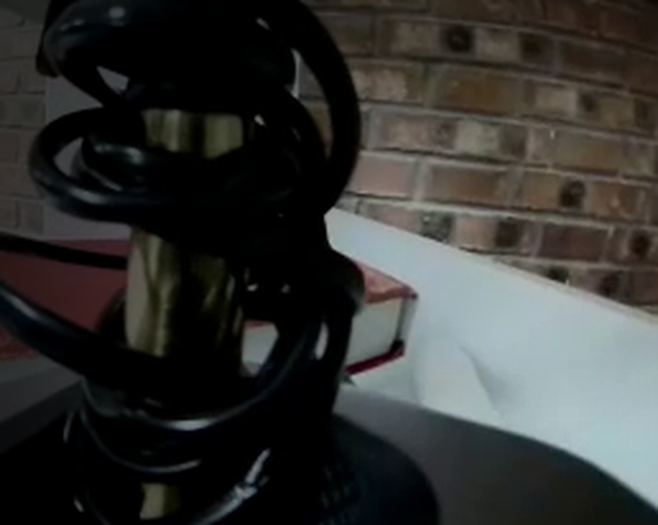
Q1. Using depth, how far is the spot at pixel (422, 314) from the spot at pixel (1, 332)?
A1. About 24.2 cm

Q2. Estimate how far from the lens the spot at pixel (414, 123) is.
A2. About 48.0 cm

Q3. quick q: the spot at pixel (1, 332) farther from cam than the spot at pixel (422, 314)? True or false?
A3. False

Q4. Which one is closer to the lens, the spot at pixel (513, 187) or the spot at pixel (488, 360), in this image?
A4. The spot at pixel (488, 360)

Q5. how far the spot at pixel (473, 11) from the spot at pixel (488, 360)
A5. About 42.3 cm

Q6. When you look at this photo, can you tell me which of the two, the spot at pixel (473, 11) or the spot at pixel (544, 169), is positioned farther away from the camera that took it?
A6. The spot at pixel (544, 169)

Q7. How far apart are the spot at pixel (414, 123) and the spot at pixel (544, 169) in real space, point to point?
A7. About 18.6 cm

